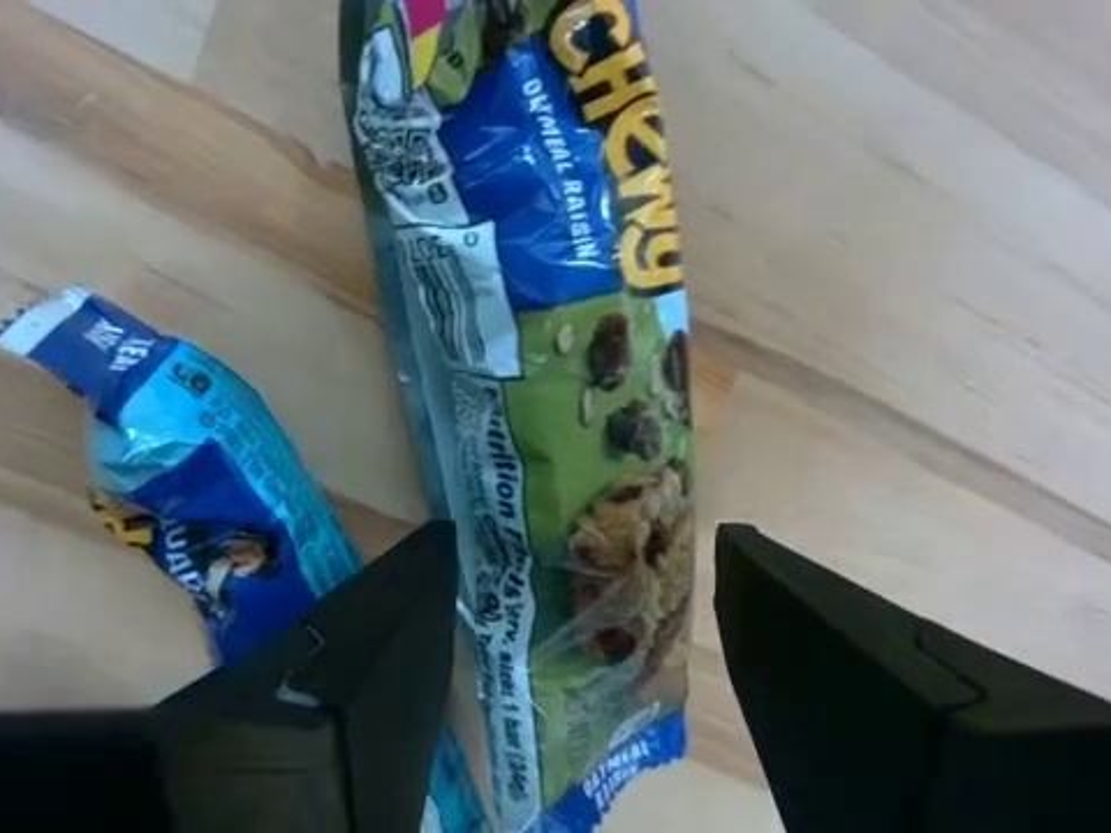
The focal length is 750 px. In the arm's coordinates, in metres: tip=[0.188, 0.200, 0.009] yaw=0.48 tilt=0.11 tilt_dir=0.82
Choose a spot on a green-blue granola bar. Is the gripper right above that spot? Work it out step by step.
Green-blue granola bar: pixel (547, 417)
Spot straight below the gripper: (588, 555)
Gap right in the picture ~ -0.008 m
Gap up in the picture ~ 0.027 m
Picture right, in the arm's axes = (cos(yaw), sin(yaw)) = (cos(0.48), sin(0.48)) = (0.887, 0.462)
Picture up, in the arm's axes = (-sin(yaw), cos(yaw)) = (-0.462, 0.887)
Move = gap right * picture right + gap up * picture up = -0.008 * (0.887, 0.462) + 0.027 * (-0.462, 0.887) = (-0.020, 0.020) m
Goal = tip + move = (0.188, 0.200) + (-0.020, 0.020) = (0.168, 0.220) m
Distance to move = sqrt((-0.020)**2 + 0.020**2) = 0.028 m
Lined up (within 0.02 m)? 0.028 >= 0.02, so no
